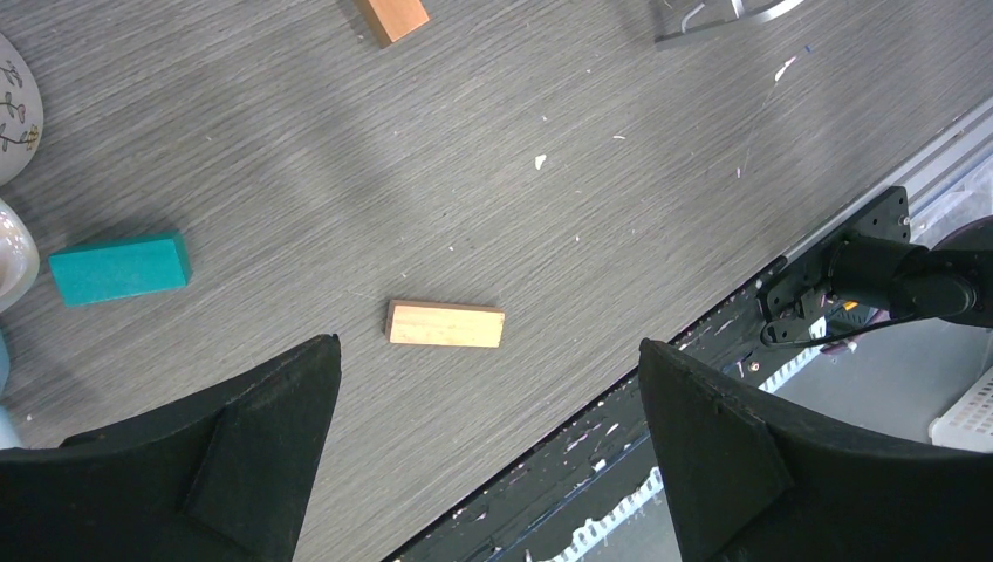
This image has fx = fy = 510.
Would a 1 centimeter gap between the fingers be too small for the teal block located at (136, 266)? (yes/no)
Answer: yes
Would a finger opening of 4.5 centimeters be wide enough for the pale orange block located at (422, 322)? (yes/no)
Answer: yes
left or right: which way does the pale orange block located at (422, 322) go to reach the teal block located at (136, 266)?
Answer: left
